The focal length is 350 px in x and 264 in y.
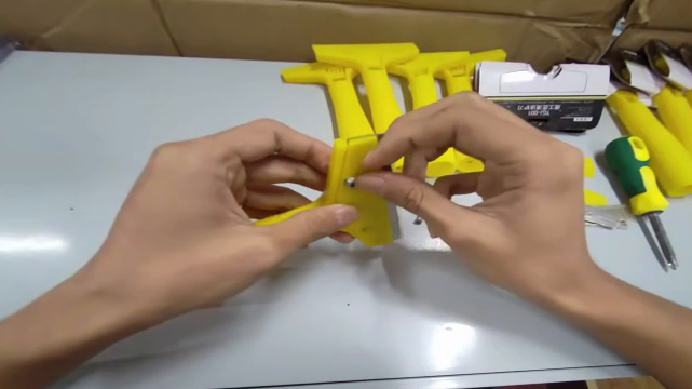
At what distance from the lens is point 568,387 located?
844 mm

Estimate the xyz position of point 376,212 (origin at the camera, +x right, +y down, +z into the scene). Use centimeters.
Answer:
(1.9, 1.5, 20.5)

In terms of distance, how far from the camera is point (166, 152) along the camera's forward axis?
14.4 cm

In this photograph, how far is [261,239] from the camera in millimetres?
144

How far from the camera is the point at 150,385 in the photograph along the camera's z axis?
184 millimetres

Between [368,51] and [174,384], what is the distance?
373 mm

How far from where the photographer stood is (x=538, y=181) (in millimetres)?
128

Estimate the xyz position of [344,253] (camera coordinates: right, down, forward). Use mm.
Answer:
(-1, 56, 241)

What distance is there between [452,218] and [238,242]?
9.0 centimetres

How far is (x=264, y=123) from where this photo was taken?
6.71 inches

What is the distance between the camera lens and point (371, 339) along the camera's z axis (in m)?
0.20

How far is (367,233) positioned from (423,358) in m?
0.11

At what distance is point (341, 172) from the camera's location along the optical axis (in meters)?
0.17

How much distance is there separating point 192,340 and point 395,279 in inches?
5.34

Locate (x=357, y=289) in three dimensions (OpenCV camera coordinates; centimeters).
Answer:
(0.8, 8.4, 22.0)

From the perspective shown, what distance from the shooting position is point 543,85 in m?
0.32
